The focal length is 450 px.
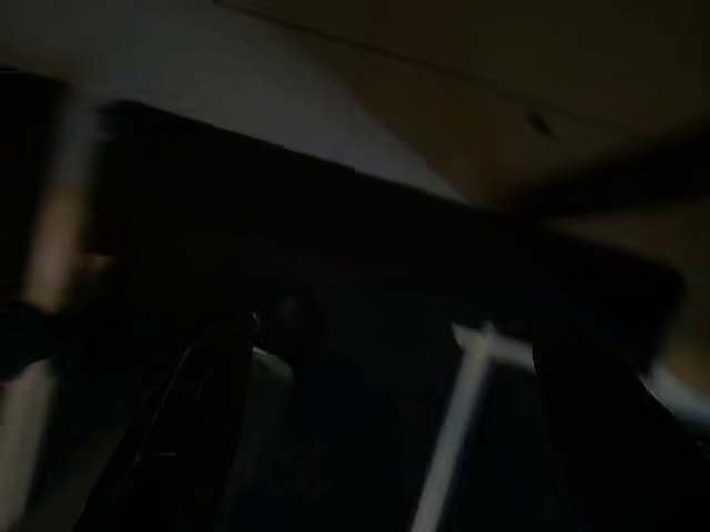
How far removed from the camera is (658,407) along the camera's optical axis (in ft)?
0.249

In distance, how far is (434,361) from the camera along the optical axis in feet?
2.138

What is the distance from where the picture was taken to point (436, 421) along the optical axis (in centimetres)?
64.7

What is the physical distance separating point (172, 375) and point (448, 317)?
1.986 ft

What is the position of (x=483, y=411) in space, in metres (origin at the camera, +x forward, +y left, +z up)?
(0.648, -0.185, -0.219)

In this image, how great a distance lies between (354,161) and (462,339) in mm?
308

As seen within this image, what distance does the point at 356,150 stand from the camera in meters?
0.667

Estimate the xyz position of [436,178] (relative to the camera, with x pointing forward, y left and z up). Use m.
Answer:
(0.687, -0.124, 0.126)

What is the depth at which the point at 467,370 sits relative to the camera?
0.653 metres

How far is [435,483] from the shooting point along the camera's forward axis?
64.4 centimetres

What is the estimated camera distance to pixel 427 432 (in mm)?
648

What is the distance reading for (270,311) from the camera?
0.643 metres

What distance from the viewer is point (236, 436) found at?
9.0cm

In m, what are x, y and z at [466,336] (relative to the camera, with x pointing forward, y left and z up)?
(0.658, -0.163, -0.111)
